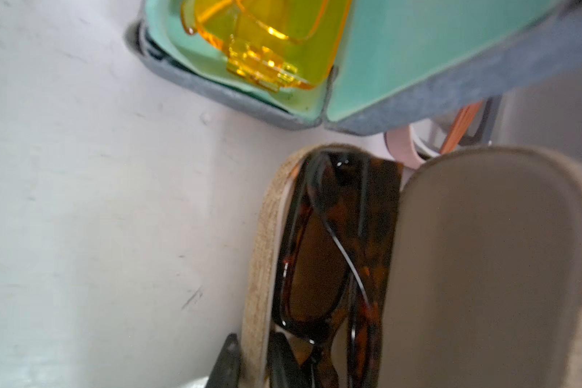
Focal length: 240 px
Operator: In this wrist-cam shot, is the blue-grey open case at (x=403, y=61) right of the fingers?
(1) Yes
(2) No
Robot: 1
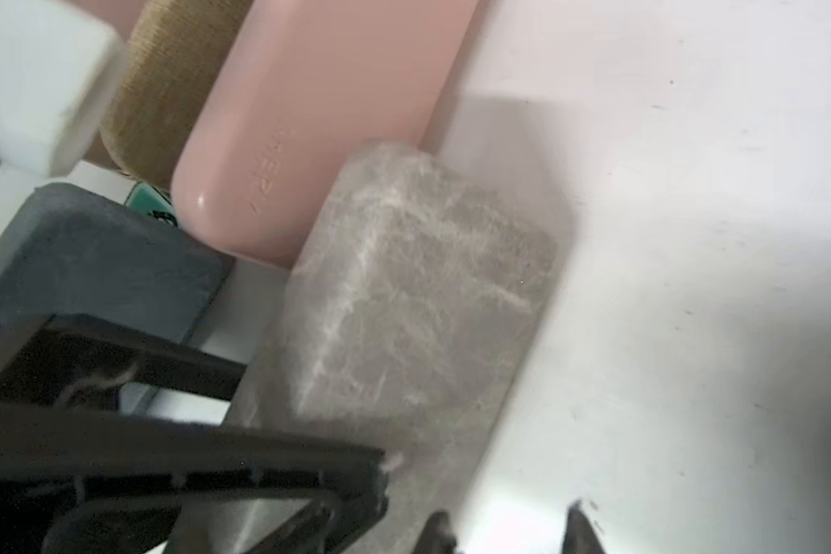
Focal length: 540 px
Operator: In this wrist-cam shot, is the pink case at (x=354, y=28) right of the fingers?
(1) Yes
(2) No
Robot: 2
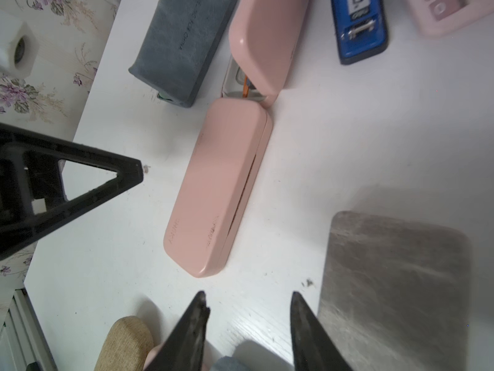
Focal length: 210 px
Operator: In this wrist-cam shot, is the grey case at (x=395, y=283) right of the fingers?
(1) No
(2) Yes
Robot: 2
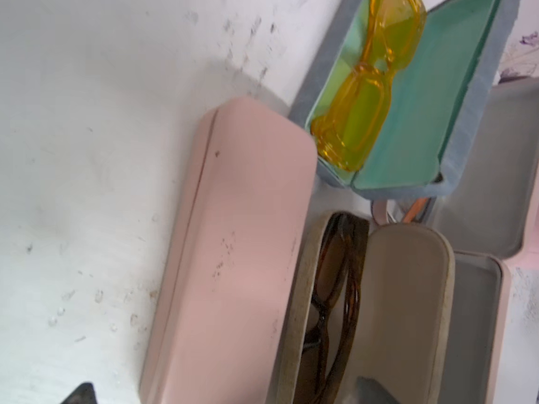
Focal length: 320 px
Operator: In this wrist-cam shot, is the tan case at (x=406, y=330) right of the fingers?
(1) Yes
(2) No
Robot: 1
